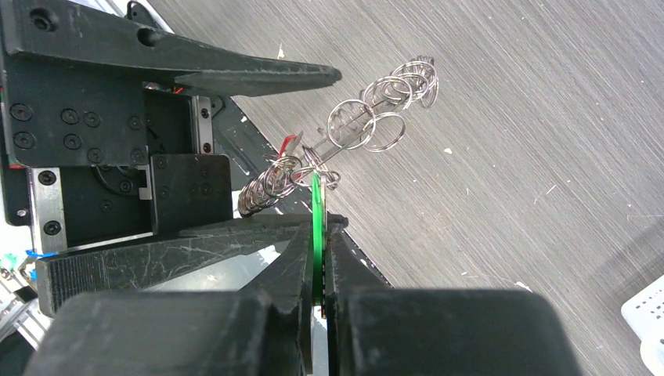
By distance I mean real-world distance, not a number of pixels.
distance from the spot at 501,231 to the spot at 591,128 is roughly 18.4 centimeters
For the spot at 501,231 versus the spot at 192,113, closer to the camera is the spot at 192,113.
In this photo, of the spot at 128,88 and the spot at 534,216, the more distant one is the spot at 534,216.
